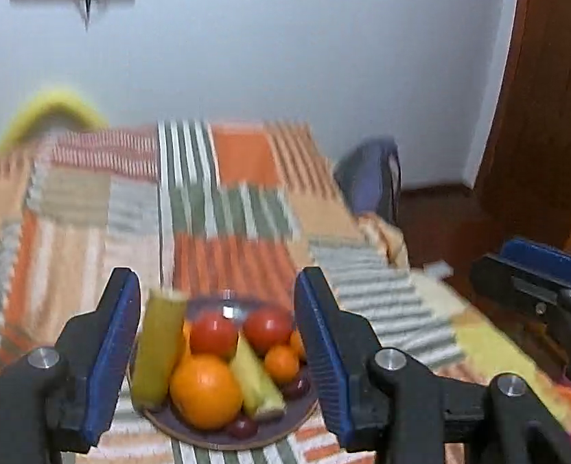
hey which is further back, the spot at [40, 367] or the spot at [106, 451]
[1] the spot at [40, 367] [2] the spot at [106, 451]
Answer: 2
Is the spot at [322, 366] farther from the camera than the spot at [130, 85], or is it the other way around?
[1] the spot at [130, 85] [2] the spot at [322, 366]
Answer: 1
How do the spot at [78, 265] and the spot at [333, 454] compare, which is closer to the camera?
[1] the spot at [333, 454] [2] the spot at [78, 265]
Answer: 1
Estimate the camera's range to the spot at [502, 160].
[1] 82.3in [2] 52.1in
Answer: 1
